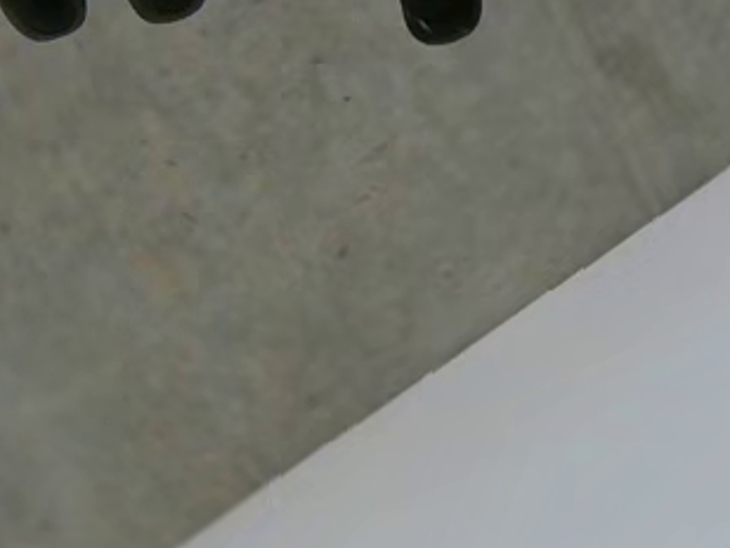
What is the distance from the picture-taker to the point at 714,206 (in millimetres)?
597

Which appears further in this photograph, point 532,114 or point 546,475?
point 532,114

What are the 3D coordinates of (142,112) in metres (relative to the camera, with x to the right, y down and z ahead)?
(-0.130, -0.096, 0.555)

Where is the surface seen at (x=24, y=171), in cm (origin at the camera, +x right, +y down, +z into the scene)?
(-19.4, -5.9, 54.4)

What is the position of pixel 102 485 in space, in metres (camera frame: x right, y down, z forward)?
(-0.158, 0.128, 0.575)

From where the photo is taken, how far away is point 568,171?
2.047 feet

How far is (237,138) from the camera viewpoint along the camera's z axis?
0.57m

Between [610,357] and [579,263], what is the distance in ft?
0.48

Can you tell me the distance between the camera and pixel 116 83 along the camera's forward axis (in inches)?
21.65

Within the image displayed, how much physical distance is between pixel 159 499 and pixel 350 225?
8.14 inches

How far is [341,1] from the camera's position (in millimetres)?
575

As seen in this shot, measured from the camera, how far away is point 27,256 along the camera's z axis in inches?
21.65

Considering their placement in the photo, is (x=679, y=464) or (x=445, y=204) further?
(x=445, y=204)

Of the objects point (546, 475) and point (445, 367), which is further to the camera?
point (445, 367)

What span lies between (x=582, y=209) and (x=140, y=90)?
29.8cm

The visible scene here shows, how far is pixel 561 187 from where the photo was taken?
2.049ft

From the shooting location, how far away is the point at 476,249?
2.017ft

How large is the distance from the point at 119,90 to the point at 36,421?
0.20 meters

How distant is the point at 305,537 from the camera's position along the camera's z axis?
0.50 meters

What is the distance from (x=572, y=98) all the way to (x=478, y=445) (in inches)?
10.21

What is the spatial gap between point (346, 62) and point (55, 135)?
177mm
